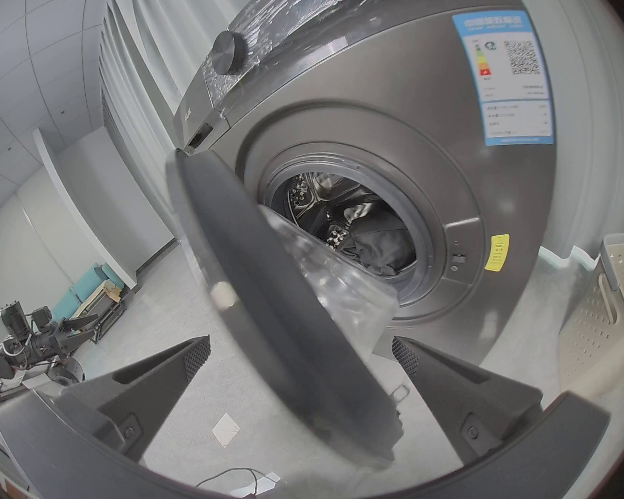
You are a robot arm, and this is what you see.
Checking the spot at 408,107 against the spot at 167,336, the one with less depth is the spot at 408,107.
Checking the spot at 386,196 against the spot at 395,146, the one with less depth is the spot at 395,146.
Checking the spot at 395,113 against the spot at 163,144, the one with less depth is the spot at 395,113.
